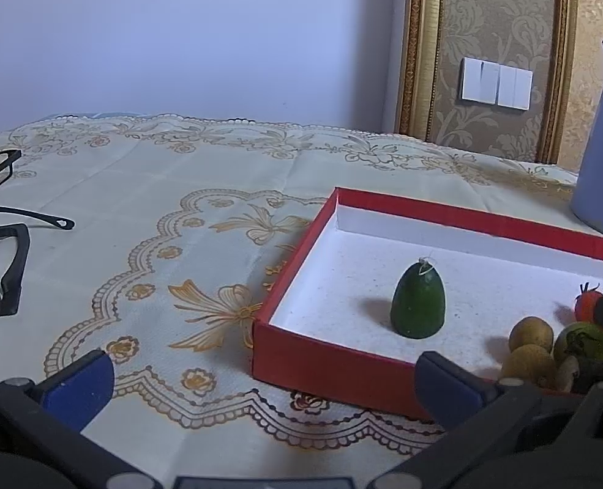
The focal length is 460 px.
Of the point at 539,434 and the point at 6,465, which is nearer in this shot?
the point at 6,465

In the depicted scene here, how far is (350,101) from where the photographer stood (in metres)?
0.96

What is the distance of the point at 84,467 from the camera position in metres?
0.06

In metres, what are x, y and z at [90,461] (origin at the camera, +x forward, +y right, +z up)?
(0.062, -0.033, -0.035)

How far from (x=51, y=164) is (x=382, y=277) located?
39.9 centimetres

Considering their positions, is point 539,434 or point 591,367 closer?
point 539,434

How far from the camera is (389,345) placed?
23.4cm

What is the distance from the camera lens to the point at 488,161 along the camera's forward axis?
2.021 feet

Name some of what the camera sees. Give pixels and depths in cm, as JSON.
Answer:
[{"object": "table", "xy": [179, 200], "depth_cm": 39.4}]

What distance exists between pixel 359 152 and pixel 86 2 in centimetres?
71.4

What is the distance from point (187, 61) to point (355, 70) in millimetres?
362

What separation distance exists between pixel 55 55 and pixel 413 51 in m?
0.77

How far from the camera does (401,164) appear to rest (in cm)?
55.1

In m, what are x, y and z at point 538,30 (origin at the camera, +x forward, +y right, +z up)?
(0.816, 0.523, 0.459)

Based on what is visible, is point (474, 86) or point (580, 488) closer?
point (580, 488)

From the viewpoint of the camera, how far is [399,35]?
2.774 feet

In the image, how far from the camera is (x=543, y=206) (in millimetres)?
466

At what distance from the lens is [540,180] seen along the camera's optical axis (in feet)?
1.85
